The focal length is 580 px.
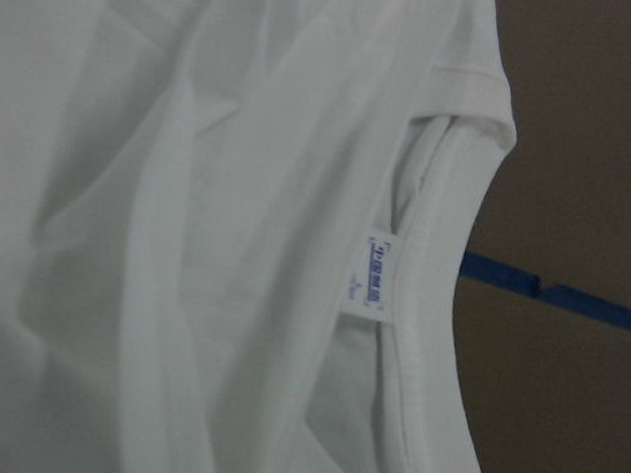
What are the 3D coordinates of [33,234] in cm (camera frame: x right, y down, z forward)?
(-6.8, -0.1, 14.2)

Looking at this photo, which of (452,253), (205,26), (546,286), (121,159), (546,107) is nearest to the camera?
(121,159)

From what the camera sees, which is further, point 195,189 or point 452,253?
point 452,253

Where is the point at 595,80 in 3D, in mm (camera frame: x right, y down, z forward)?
(135, -75, 276)

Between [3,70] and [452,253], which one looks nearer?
[3,70]

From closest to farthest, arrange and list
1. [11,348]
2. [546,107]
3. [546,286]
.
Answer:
[11,348]
[546,286]
[546,107]

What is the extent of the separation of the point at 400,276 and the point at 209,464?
3.35 inches

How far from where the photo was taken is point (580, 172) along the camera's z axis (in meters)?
0.257

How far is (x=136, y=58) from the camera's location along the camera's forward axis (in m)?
0.165

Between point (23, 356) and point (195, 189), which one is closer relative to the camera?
point (23, 356)

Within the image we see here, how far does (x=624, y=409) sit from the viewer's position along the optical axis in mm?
241

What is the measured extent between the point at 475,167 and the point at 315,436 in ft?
0.397

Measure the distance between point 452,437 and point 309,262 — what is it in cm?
8.0

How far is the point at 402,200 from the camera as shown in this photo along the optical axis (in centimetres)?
20.0

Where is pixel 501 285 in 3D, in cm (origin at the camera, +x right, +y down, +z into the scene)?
(7.2, 1.9, 22.2)

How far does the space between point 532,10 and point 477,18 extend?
3.9cm

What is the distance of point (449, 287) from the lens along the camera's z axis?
0.674ft

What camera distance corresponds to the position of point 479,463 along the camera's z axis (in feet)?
0.662

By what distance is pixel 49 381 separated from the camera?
13.7cm

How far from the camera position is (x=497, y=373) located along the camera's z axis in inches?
8.39

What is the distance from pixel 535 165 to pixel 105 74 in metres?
0.174

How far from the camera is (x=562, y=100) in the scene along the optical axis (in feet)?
0.859

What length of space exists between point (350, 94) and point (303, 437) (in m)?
0.112
